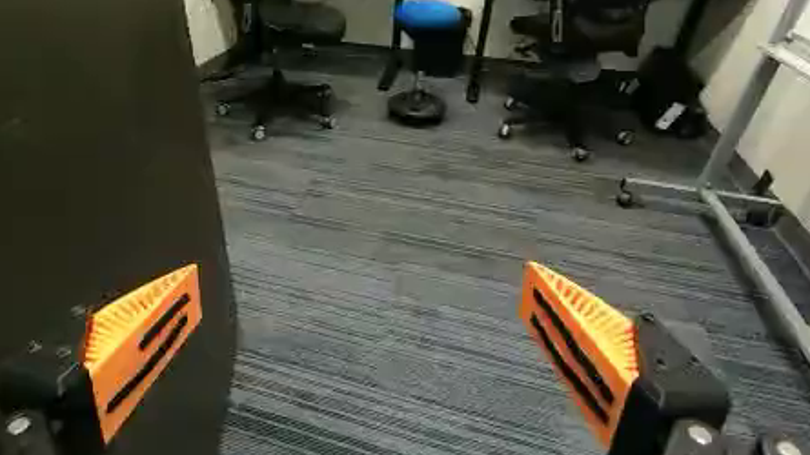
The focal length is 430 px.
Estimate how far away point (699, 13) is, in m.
2.426
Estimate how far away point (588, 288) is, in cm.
138.9
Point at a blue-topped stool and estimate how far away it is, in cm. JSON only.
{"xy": [432, 22], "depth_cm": 200.5}
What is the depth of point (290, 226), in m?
1.617
